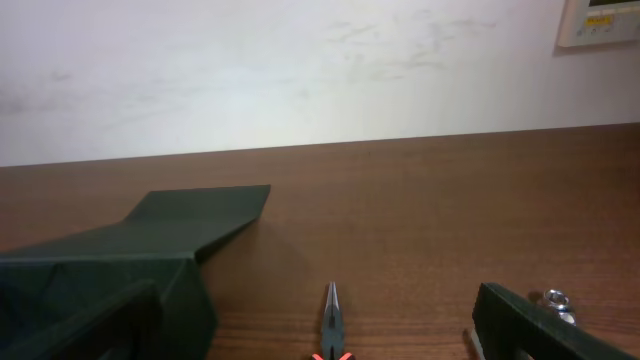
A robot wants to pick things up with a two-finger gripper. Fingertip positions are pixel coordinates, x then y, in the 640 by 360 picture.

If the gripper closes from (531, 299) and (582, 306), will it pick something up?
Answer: Yes

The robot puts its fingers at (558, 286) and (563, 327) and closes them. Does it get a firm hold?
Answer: Yes

